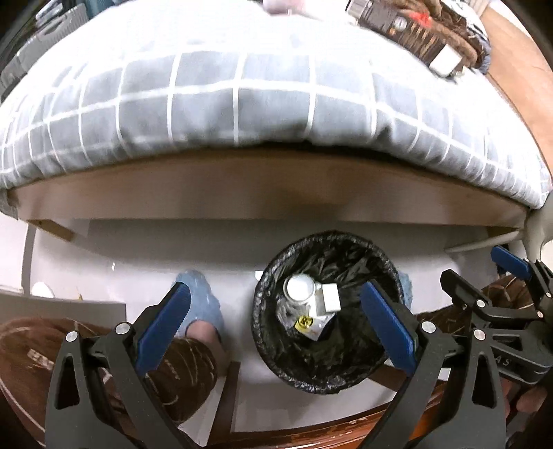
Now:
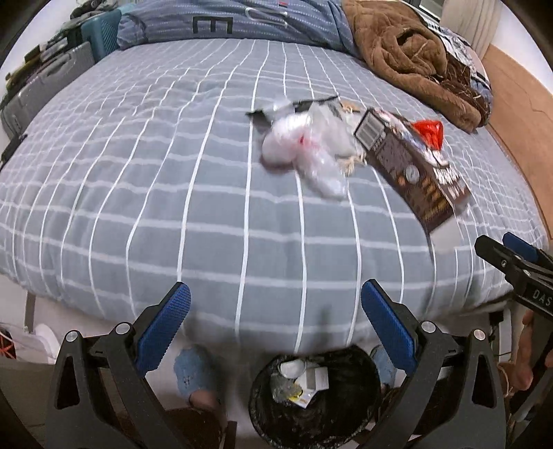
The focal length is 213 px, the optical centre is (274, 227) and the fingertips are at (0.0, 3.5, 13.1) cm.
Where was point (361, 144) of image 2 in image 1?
[352, 15]
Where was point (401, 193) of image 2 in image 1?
[394, 41]
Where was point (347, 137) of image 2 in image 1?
[339, 8]
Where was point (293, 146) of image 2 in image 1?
out of view
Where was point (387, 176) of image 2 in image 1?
[380, 32]
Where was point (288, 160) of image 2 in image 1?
[288, 3]
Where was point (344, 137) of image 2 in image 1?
[336, 10]
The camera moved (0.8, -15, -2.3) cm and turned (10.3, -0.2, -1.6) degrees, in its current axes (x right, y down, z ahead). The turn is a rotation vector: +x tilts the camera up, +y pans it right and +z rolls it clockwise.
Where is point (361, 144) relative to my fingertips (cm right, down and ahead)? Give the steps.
Match in image 1: (352, 15)
Lens distortion: too large to triangulate
Depth ≈ 23.4 cm
Right of the camera ≈ 10.8 cm
Down from the camera ≈ -10.3 cm
From the fingertips = (right, down, depth) − fingertips = (10.8, -10.3, 23.4) − (0.0, 3.5, 13.1) = (10.8, -13.8, 10.3) cm
Between the fingers? no
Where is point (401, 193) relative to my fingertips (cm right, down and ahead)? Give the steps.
Match in image 1: (394, 41)
Lens distortion: too large to triangulate
Depth ≈ 20.6 cm
Right of the camera ≈ 14.1 cm
Down from the camera ≈ -3.7 cm
From the fingertips = (right, down, depth) − fingertips = (14.1, -3.7, 20.6) − (0.0, 3.5, 13.1) = (14.1, -7.2, 7.5) cm
Between the fingers? no
